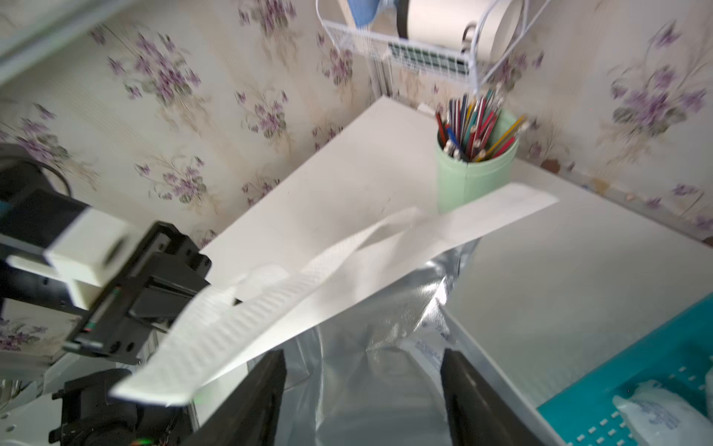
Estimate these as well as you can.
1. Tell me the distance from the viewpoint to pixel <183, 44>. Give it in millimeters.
Around 435 mm.
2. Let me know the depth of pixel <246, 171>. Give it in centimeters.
It's 62.0 cm away.
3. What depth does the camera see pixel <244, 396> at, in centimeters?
Pixel <244, 396> sits about 7.3 cm away.
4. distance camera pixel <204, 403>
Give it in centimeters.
The depth is 41.7 cm.
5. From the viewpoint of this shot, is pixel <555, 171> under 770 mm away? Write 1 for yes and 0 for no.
1
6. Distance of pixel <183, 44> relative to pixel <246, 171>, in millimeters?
It's about 255 mm.
